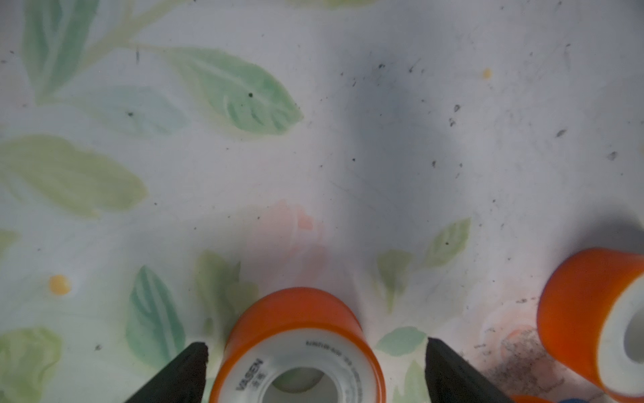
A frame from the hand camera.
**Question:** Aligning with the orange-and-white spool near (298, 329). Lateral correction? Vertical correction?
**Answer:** Left by 0.6cm, up by 1.3cm

